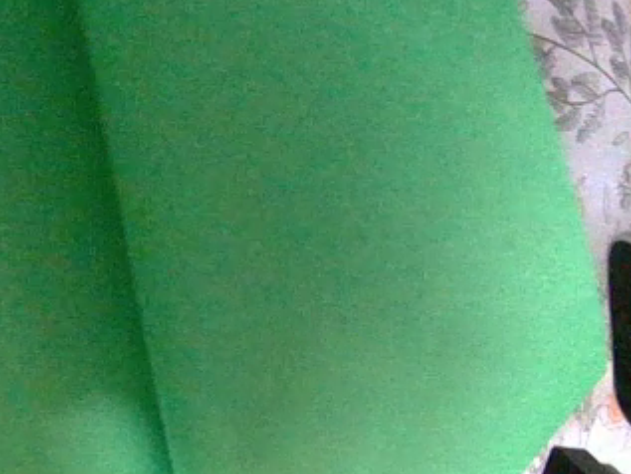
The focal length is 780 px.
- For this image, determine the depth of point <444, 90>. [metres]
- 0.083 m
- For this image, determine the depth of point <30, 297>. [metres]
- 0.087 m
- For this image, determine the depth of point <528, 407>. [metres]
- 0.099 m
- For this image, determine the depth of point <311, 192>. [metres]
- 0.085 m
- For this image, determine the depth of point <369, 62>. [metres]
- 0.081 m
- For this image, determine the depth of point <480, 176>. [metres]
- 0.085 m
